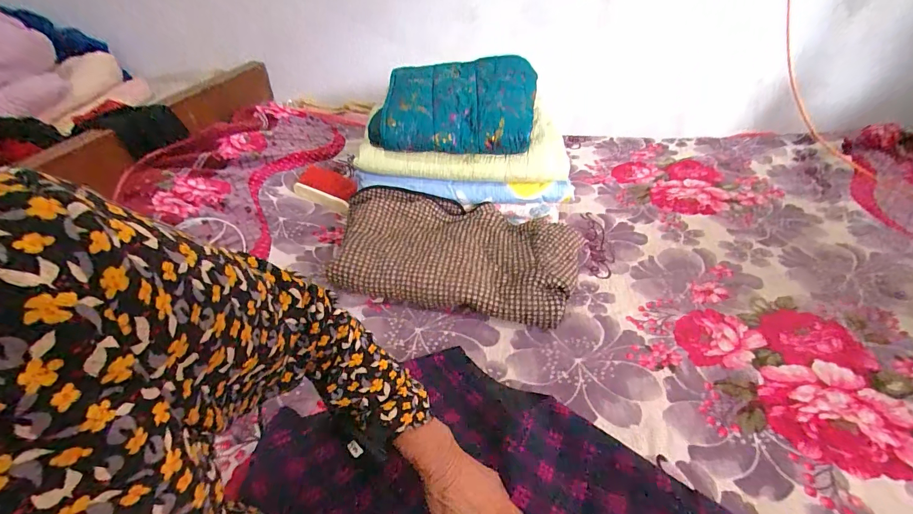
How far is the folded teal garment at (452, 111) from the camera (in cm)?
85.5
